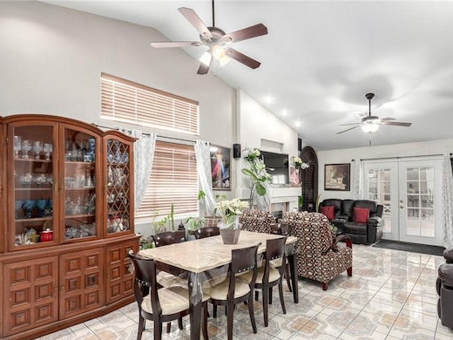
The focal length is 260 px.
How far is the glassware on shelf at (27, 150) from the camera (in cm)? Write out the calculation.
Edges: (26, 139), (26, 158)
True size ≈ 19.3 cm
Size in the image = 158 − 139 = 19 px
Depth = focal length × true size ÷ size in the image = 260 × 19.3 ÷ 19 = 264.1 cm
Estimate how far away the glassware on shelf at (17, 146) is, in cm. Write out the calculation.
Edges: (17, 135), (17, 158)
True size ≈ 21.7 cm
Size in the image = 158 − 135 = 23 px
Depth = focal length × true size ÷ size in the image = 260 × 21.7 ÷ 23 = 245.3 cm
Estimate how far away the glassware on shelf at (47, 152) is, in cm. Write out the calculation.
Edges: (47, 143), (47, 160)
True size ≈ 18.0 cm
Size in the image = 160 − 143 = 17 px
Depth = focal length × true size ÷ size in the image = 260 × 18.0 ÷ 17 = 275.3 cm
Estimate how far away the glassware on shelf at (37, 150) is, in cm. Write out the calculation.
Edges: (38, 140), (36, 159)
True size ≈ 19.0 cm
Size in the image = √((38 − 36)² + (159 − 140)²) = 19 px
Depth = focal length × true size ÷ size in the image = 260 × 19.0 ÷ 19 = 260.0 cm
